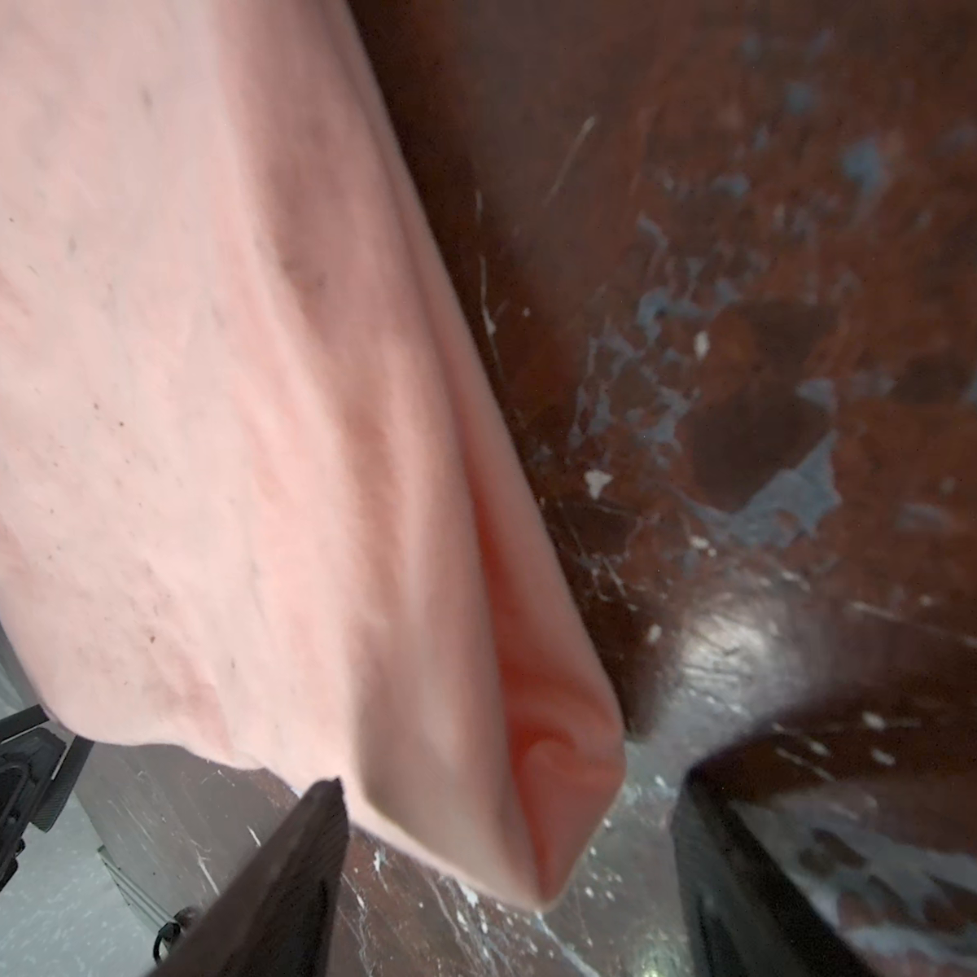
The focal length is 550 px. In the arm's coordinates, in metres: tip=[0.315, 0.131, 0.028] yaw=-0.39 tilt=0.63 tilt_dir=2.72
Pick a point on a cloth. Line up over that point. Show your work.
Cloth: at (157, 320)
Where the gripper would land: (498, 807)
Offset right in the image ≈ -0.072 m
Offset up in the image ≈ 0.069 m
Image right, in the arm's axes = (cos(yaw), sin(yaw)) = (cos(-0.39), sin(-0.39)) = (0.925, -0.380)
Image up, in the arm's axes = (-sin(yaw), cos(yaw)) = (0.380, 0.925)
Move = offset right × image right + offset up × image up = -0.072 × (0.925, -0.380) + 0.069 × (0.380, 0.925) = (-0.040, 0.091) m
Goal = tip + move = (0.315, 0.131) + (-0.040, 0.091) = (0.275, 0.222) m
Distance to move = √((-0.040)² + 0.091²) = 0.099 m
Lined up before the move (within 0.02 m)? 0.099 ≥ 0.02, so no
